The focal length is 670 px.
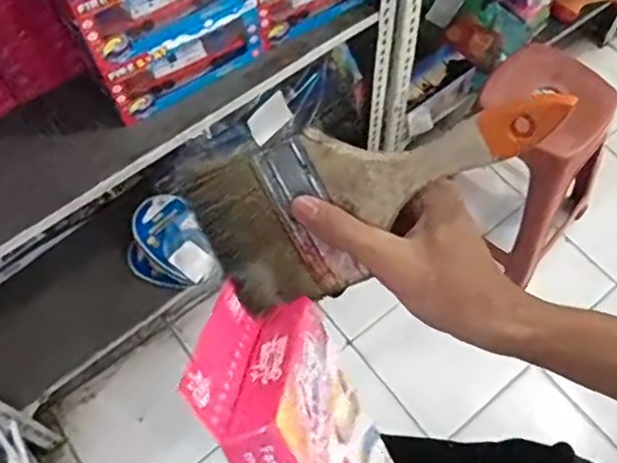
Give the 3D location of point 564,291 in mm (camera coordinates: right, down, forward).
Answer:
(623, 145, 1586)

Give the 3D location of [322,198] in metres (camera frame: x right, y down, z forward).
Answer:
(0.009, -0.019, 0.373)

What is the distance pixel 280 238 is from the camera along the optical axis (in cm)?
38.7

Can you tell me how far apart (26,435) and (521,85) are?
3.866 ft

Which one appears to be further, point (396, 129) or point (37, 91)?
point (396, 129)

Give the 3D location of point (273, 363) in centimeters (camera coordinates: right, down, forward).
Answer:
(-1.6, 6.3, 33.0)

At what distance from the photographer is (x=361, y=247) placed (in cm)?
36.5

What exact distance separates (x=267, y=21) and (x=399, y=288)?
28.77 inches

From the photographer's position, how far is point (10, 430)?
1272mm

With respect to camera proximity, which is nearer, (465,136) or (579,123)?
(465,136)

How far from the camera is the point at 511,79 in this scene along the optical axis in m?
1.304

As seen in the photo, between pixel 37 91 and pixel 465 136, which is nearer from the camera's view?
pixel 465 136

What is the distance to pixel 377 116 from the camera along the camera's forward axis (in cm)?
139.8

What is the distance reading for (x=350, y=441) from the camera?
0.367 meters

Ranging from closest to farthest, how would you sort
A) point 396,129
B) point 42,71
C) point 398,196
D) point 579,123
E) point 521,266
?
1. point 398,196
2. point 42,71
3. point 579,123
4. point 396,129
5. point 521,266

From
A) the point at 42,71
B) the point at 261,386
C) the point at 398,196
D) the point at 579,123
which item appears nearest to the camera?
the point at 261,386

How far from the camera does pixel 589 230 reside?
66.11 inches

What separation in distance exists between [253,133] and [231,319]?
3.428 ft

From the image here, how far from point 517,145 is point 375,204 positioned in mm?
82

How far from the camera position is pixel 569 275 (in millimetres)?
1623

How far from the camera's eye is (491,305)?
14.56 inches

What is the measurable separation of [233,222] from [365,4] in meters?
0.833

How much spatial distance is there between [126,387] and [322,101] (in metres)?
0.827
